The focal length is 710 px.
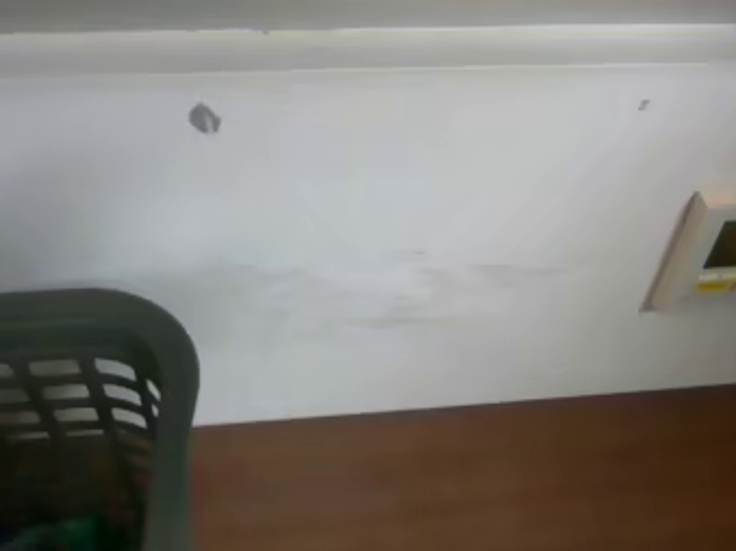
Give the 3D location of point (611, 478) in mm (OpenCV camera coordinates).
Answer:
(225, 188, 628)

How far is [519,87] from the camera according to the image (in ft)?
1.455

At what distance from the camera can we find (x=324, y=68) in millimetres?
427

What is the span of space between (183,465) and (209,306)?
9.06 inches

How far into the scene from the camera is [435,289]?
22.35 inches

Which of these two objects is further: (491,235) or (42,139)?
(491,235)

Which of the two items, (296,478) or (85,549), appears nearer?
(85,549)

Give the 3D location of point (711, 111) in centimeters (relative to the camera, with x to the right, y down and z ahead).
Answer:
(23.4, -11.2, 46.6)

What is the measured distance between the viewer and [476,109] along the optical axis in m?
0.452

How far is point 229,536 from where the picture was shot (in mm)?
594

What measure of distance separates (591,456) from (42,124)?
1.718 feet

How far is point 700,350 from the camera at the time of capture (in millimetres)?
660

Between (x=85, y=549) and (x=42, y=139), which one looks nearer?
(x=42, y=139)

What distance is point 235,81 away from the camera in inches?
16.88

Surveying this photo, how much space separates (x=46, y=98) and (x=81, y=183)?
6.0cm

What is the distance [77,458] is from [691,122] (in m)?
0.478

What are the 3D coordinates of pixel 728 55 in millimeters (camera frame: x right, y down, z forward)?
(230, -141, 437)

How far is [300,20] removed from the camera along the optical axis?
418mm

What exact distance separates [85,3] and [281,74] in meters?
0.115

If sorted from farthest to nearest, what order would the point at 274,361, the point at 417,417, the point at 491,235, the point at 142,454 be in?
the point at 417,417 > the point at 274,361 > the point at 491,235 > the point at 142,454

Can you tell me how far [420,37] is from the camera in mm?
420

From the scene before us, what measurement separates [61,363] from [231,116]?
17.8 centimetres

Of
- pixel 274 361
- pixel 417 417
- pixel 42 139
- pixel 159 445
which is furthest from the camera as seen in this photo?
pixel 417 417
